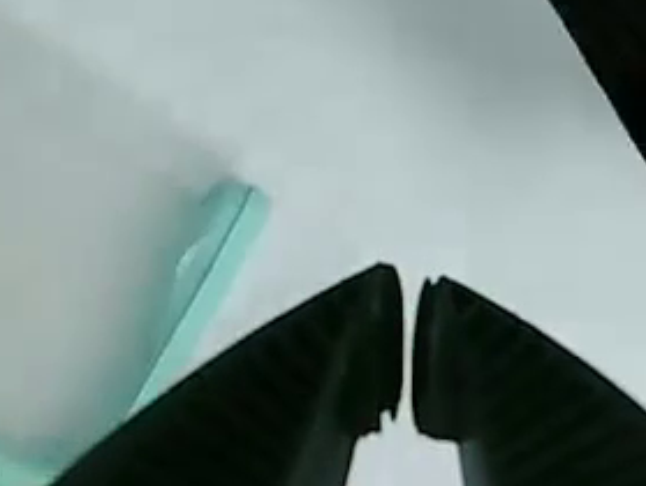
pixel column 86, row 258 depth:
37.0 cm.
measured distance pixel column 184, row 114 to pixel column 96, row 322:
8.2 cm.
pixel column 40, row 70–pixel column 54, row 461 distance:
13.0 cm.
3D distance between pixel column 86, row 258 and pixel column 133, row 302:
2.2 cm.
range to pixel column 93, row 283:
37.0 cm.
